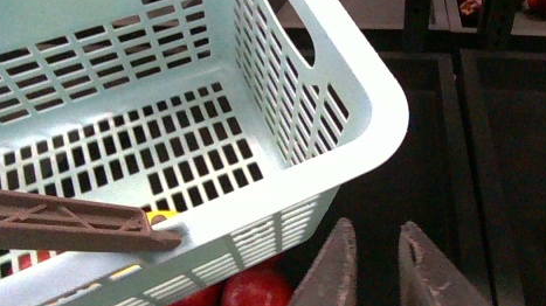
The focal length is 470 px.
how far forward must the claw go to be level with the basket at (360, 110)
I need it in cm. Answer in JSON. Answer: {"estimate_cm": 13.7}
